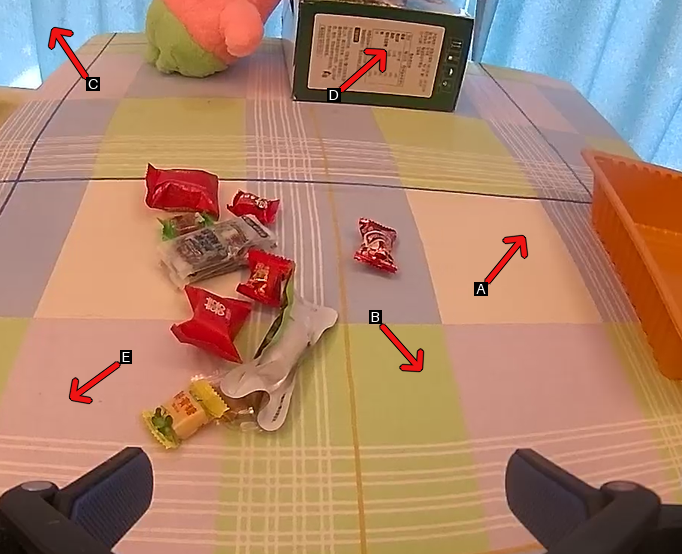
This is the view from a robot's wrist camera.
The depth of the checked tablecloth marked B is 371 millimeters.
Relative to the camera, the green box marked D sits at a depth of 618 millimeters.
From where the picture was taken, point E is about 314 millimeters away.
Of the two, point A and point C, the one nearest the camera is point A.
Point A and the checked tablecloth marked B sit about 199 millimeters from each other.
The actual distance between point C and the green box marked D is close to 840 millimeters.
